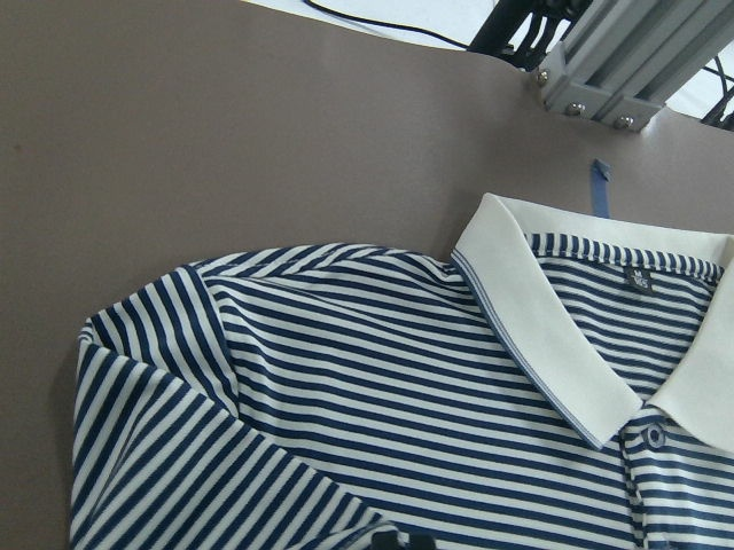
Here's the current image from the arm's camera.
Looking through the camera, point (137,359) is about 19 cm away.
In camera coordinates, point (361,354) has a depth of 22 cm.
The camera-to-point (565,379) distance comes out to 23 cm.
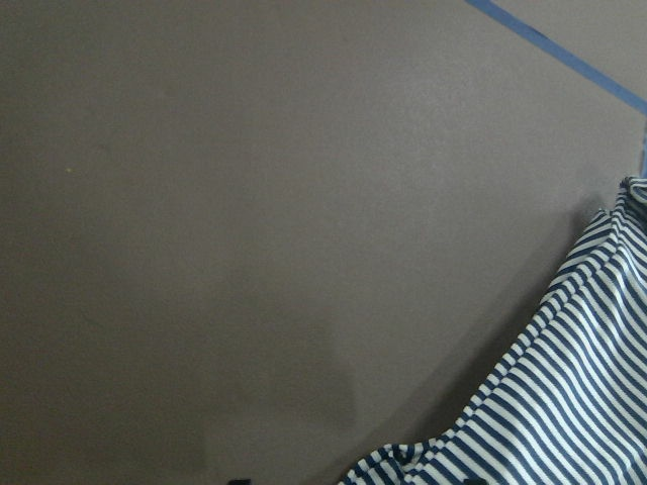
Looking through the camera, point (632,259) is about 25 cm away.
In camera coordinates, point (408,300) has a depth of 22 cm.
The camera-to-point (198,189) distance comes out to 19 cm.
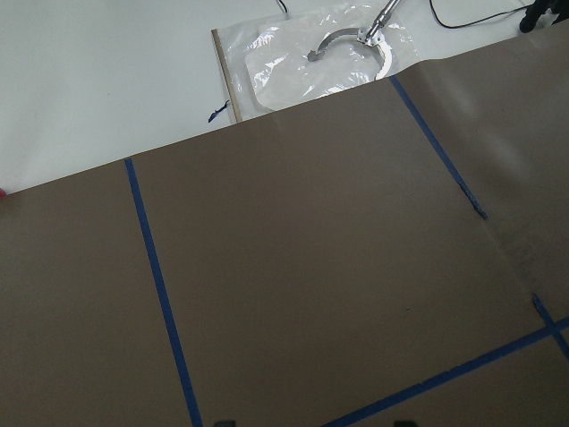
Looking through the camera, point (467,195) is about 54 cm away.
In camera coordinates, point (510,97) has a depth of 61 cm.
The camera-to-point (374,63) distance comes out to 77 cm.
